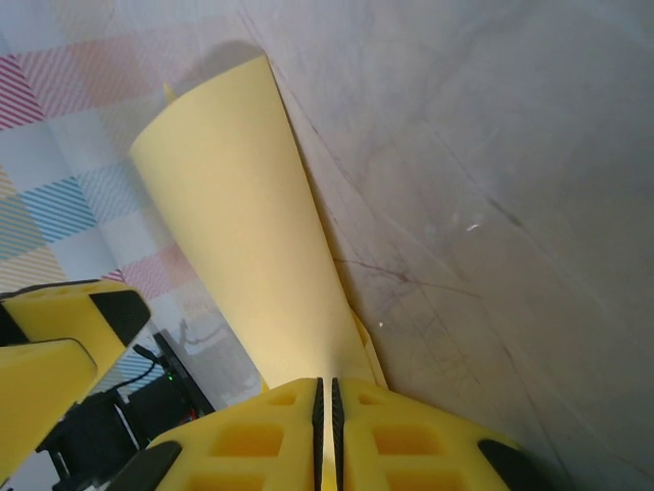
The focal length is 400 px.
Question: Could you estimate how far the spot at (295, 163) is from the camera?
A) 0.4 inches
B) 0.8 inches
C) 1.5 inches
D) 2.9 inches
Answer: D)

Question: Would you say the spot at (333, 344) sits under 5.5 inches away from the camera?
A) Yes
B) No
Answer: A)

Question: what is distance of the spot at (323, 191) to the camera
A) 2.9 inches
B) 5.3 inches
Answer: A)

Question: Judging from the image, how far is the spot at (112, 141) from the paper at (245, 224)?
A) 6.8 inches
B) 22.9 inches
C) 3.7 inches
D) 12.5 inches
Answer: A)

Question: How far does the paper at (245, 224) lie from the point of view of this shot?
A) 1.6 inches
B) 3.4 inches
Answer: B)

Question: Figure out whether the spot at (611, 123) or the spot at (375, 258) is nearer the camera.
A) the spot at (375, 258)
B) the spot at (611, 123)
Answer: B)

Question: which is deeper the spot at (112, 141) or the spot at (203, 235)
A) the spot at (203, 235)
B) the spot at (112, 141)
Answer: B)

